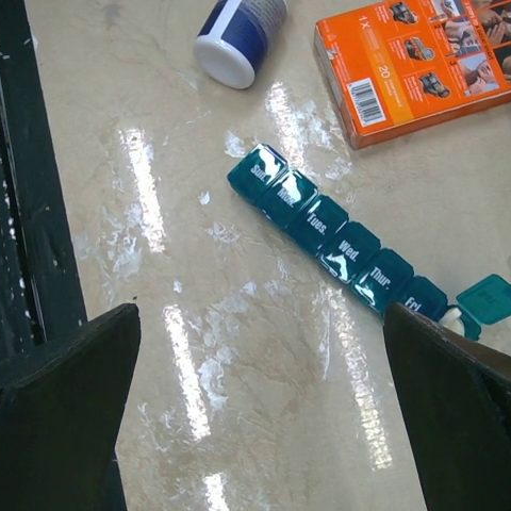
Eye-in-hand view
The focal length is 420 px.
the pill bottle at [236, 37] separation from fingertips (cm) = 22
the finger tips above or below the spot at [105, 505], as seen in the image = above
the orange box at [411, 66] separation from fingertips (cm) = 25
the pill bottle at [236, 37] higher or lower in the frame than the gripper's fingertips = higher
